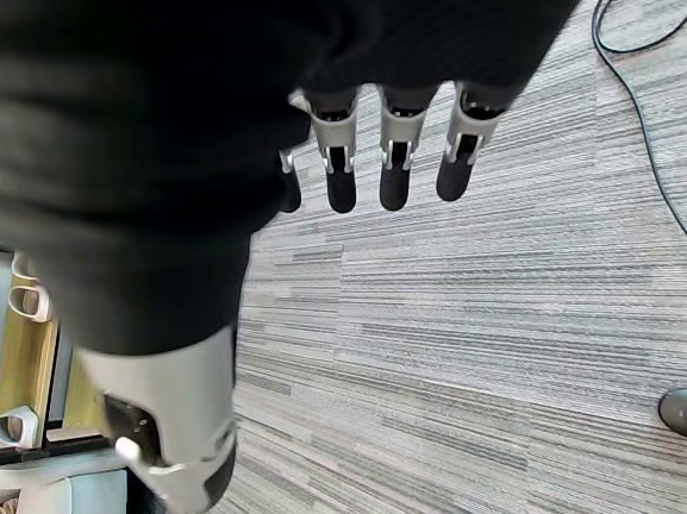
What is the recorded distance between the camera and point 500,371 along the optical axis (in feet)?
2.058

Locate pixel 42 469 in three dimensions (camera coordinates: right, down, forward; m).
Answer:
(-0.906, 0.639, 1.027)

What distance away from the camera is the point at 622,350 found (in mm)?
531

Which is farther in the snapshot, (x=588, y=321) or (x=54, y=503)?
(x=54, y=503)

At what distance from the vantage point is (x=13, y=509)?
3.864 ft

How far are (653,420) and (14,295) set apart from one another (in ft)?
4.504

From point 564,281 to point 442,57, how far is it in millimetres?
614

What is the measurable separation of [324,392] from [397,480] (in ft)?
0.808

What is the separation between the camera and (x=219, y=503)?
1050 mm

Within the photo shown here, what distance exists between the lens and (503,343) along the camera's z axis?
0.633 metres

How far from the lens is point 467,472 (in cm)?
62.7

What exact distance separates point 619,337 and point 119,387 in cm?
64.3

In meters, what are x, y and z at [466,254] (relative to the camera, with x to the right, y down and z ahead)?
(0.225, -0.004, 0.704)

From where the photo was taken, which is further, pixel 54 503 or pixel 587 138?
pixel 54 503

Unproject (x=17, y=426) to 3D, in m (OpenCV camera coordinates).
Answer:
(-0.857, 0.445, 0.901)

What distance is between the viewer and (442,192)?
0.580 feet

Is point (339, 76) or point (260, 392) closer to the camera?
point (339, 76)

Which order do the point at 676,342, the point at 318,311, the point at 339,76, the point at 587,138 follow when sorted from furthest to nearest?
the point at 318,311 > the point at 587,138 > the point at 676,342 > the point at 339,76

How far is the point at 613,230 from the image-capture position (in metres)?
0.563

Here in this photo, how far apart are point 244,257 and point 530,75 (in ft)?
0.233

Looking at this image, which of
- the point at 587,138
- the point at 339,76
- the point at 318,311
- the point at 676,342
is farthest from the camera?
the point at 318,311

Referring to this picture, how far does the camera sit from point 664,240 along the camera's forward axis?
52.2 centimetres

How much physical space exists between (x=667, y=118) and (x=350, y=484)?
32.80 inches
